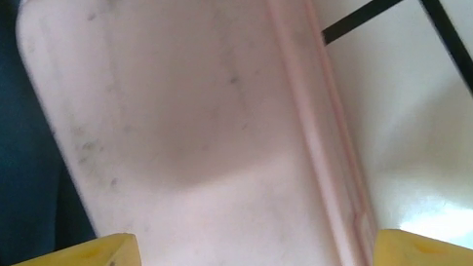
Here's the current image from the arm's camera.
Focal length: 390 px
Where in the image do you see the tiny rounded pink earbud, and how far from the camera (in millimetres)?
This image doesn't seem to have a tiny rounded pink earbud in it.
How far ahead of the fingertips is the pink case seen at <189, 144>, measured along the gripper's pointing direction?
About 18mm along the axis.
